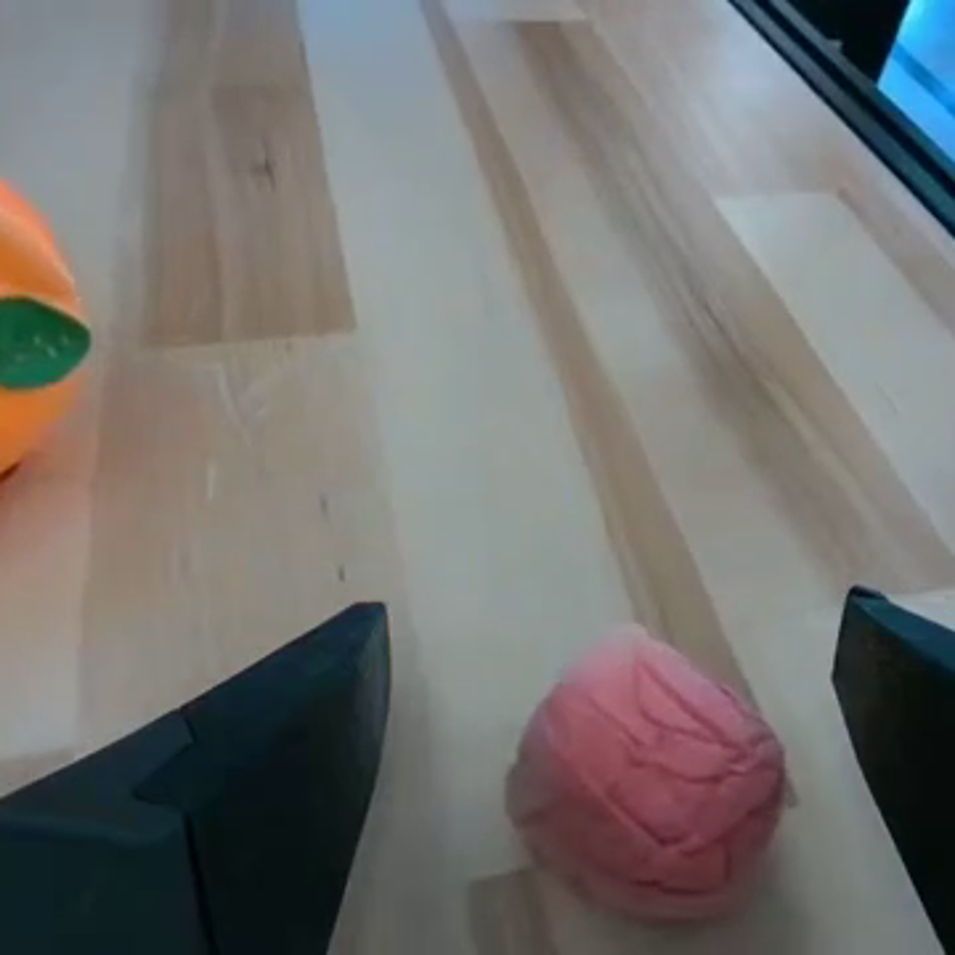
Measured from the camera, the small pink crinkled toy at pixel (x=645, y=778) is 9 cm away.
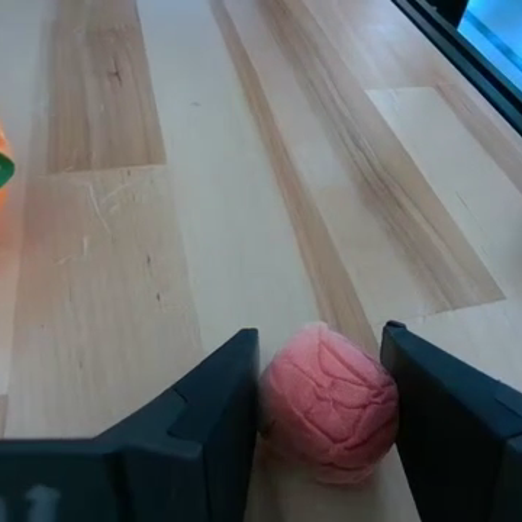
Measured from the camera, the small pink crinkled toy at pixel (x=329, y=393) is 9 cm away.
